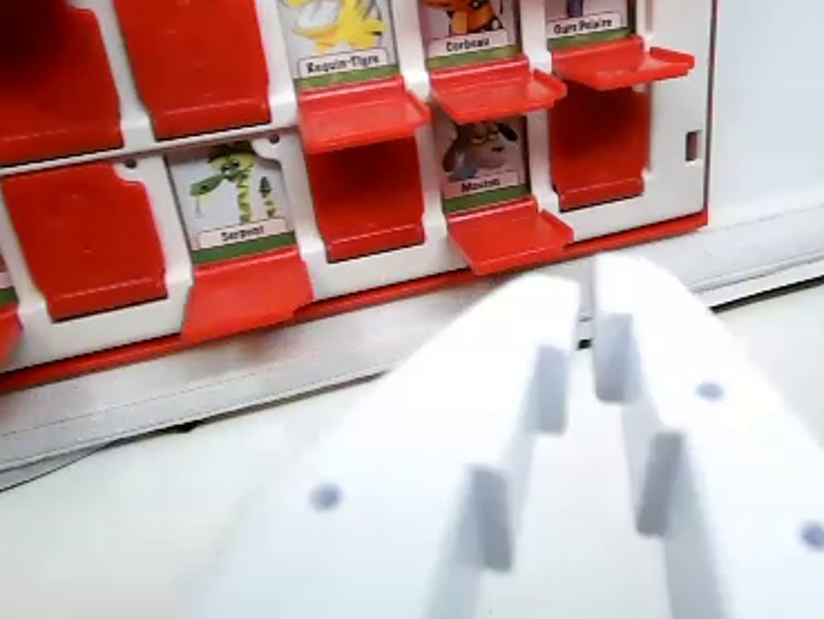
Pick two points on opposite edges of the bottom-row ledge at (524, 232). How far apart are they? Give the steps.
True span ≈ 2.8 cm
Endpoints: (460, 249), (563, 222)
Span in pixels = √((563 − 460)² + (249 − 222)²) = 106 px
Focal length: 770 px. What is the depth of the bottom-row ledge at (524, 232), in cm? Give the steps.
Depth = focal length × true span / span in pixels = 770 × 2.8 / 106 = 20.3 cm
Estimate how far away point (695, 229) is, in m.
0.232
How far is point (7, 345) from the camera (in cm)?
17.5
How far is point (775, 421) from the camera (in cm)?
7.3
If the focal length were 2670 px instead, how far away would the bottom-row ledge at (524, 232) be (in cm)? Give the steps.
Depth = focal length × true span / span in pixels = 2670 × 2.8 / 106 = 70.5 cm
